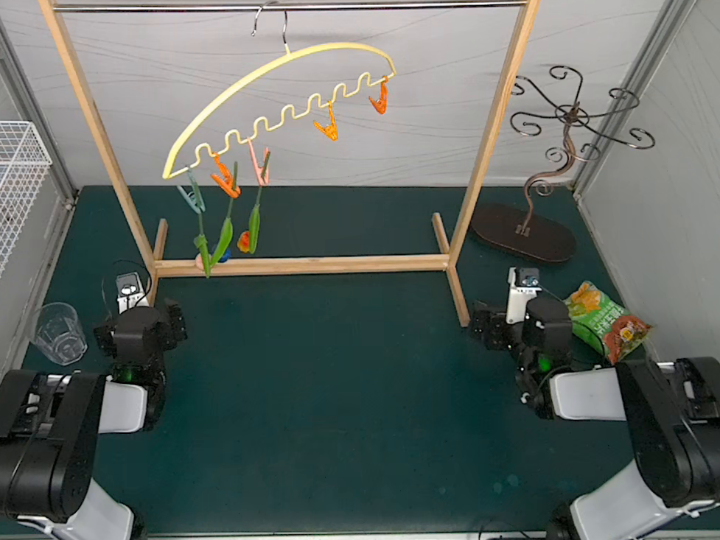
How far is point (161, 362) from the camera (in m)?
0.801
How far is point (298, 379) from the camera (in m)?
0.934
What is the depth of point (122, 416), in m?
0.636
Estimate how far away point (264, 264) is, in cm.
106.2
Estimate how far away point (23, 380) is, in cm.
51.6
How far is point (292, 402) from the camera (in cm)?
90.8
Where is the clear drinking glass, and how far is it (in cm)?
(59, 334), 97.1 cm
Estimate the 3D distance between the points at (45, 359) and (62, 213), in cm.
42.7
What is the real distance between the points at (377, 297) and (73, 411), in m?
0.664
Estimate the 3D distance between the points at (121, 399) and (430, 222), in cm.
76.8
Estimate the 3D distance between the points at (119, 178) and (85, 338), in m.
0.325
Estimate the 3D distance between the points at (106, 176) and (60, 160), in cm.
41.4
